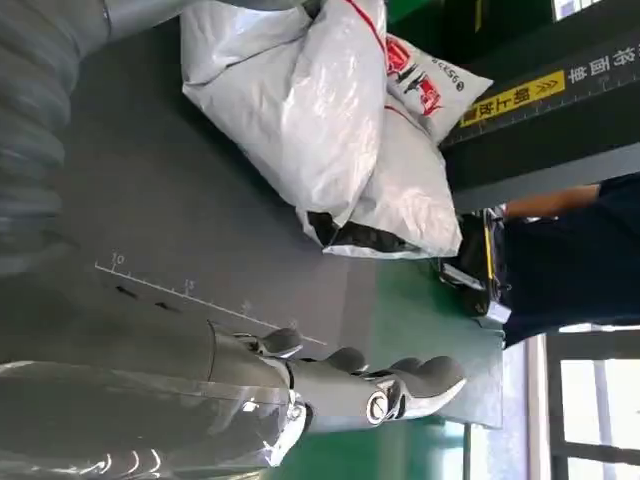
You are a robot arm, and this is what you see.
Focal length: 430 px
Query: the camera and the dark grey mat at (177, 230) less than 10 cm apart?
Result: nope
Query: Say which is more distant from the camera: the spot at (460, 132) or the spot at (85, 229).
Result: spot at (460, 132)
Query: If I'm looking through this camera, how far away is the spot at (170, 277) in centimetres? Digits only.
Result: 29.4
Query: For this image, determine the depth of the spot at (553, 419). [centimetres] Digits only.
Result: 235.6
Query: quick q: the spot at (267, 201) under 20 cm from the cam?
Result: nope
